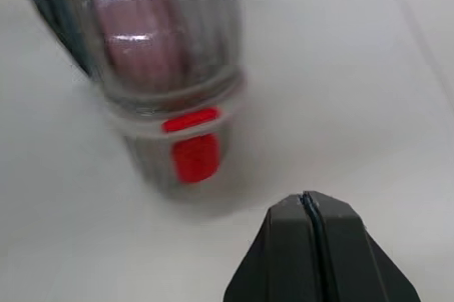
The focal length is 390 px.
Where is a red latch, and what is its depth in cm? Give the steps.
Location: (188, 143)
Endpoints: (175, 166), (220, 152)
Span in the image = √((220 - 175)² + (166 - 152)²) = 47 px
True span ≈ 1.7 cm
Distance from the camera = focal length × true span / span in the image = 390 × 1.7 / 47 = 14.1 cm
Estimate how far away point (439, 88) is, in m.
0.229
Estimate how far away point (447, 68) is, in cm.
23.7
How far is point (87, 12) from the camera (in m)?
0.108
